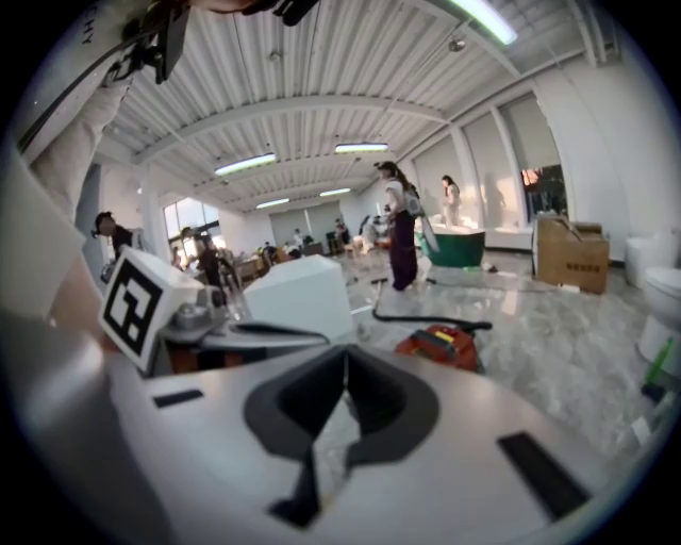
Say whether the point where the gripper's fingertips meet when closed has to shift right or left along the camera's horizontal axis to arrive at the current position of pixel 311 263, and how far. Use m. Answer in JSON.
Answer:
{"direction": "left", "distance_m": 0.352}

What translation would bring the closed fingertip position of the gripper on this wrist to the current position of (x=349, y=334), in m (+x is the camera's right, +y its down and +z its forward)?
(0.046, 0.505, 1.154)

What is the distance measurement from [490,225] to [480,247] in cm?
126.0

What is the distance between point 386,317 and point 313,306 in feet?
2.147

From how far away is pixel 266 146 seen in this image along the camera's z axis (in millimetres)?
2591

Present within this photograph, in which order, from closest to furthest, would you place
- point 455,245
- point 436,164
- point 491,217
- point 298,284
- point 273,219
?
point 298,284 → point 455,245 → point 491,217 → point 436,164 → point 273,219

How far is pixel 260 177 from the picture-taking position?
149.94 inches

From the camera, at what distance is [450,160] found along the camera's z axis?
9.081ft

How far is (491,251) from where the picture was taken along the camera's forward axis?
8.078 feet

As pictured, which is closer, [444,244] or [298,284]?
[298,284]

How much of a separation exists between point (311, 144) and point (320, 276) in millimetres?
3311

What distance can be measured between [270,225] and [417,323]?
598.9cm

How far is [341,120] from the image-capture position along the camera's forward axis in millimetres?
2362

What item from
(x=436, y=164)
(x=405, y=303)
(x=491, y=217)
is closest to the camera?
(x=405, y=303)

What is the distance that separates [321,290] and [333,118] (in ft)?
10.015

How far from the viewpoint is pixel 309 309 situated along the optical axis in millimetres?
1176

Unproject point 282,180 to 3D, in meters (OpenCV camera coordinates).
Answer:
(-1.940, -2.703, 4.455)

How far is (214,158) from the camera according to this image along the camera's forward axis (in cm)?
227.8

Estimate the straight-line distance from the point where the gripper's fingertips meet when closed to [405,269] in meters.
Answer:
1.788

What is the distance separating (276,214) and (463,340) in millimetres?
6352

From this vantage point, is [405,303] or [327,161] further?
[327,161]

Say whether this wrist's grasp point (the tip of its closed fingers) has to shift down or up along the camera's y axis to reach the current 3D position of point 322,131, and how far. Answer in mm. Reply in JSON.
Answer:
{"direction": "up", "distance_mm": 2740}

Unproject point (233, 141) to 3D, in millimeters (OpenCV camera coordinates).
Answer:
(-1997, -2266, 2082)

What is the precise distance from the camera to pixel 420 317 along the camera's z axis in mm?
1232

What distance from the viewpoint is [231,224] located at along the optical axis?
17.659 feet

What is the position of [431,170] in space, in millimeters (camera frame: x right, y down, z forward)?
(2184, -2429, 3398)

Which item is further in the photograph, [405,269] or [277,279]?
[405,269]
